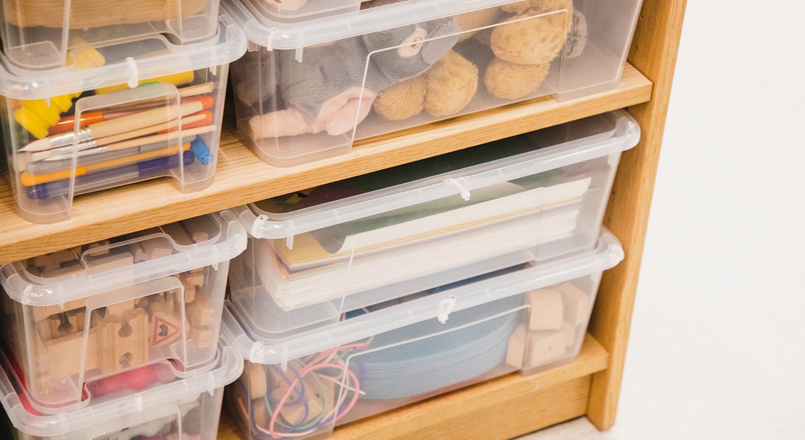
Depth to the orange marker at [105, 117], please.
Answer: 1.14 meters
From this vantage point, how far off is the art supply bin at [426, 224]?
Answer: 1.34 meters
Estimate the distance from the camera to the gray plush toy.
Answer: 1.21 meters
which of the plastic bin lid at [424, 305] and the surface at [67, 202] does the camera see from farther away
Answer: The plastic bin lid at [424, 305]
